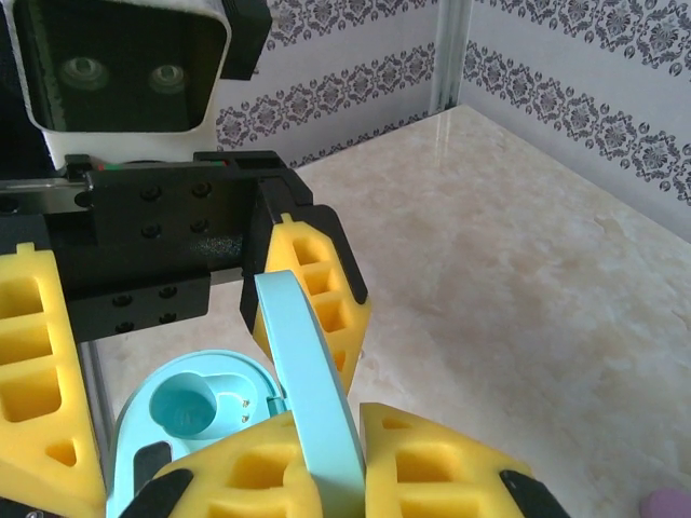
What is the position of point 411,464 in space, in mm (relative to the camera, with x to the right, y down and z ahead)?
(11, 34, 72)

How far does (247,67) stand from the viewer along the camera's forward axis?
122mm

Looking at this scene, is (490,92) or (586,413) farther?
(490,92)

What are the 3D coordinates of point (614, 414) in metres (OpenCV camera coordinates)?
(0.263, 0.148, 0.410)

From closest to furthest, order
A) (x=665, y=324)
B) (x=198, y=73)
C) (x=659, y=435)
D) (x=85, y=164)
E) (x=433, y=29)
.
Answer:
1. (x=198, y=73)
2. (x=85, y=164)
3. (x=659, y=435)
4. (x=665, y=324)
5. (x=433, y=29)

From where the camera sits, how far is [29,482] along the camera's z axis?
84mm

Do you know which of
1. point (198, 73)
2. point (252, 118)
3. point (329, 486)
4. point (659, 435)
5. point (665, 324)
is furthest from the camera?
point (252, 118)

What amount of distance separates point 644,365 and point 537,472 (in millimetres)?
173

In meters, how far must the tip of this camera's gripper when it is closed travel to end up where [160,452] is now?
0.043

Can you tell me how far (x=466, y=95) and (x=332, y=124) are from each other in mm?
272

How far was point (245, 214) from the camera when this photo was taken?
0.157 m

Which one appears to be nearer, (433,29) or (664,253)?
(664,253)

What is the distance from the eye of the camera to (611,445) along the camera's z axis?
392mm

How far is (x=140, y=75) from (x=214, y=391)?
0.079 metres

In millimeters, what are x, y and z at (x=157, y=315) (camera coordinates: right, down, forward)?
(-71, 20, 159)

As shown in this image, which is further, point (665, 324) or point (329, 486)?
point (665, 324)

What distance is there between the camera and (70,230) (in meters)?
0.131

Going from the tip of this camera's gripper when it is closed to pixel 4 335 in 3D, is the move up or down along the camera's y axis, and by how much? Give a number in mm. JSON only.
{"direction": "up", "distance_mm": 19}

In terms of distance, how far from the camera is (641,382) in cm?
42.9

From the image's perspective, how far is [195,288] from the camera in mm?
162

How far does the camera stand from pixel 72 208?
0.124 metres

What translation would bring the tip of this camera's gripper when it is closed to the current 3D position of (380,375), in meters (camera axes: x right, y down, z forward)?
(0.037, 0.084, 0.362)

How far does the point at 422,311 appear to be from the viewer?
0.505m

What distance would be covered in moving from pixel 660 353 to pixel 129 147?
0.530 m

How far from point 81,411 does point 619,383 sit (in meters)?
0.486

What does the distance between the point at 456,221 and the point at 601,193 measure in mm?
225

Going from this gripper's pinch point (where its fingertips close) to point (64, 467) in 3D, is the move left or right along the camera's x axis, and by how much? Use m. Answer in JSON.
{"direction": "left", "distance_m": 0.059}
